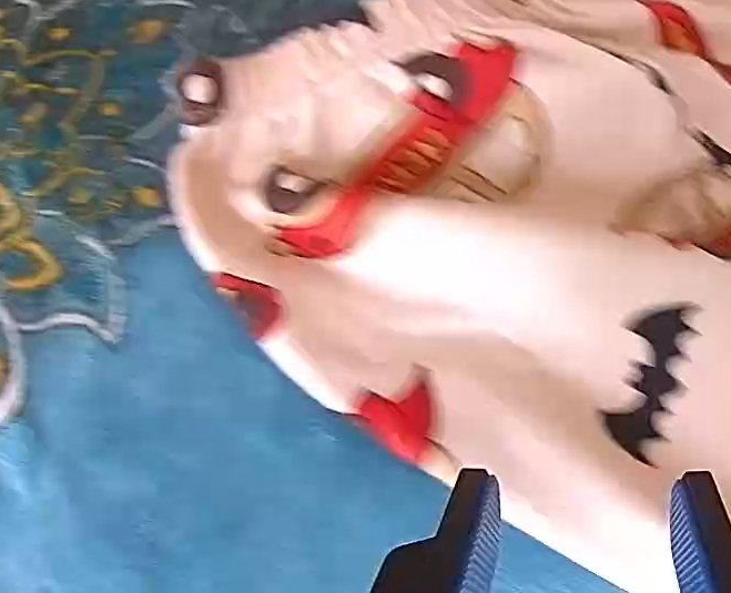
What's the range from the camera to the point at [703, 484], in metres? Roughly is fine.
0.10 m.
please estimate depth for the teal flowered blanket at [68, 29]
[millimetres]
240 mm.
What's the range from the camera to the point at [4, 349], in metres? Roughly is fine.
0.19 m.
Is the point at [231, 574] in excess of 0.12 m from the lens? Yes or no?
Yes.
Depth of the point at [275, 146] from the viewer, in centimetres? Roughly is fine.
19 cm.
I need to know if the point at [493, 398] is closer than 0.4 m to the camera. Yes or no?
Yes.
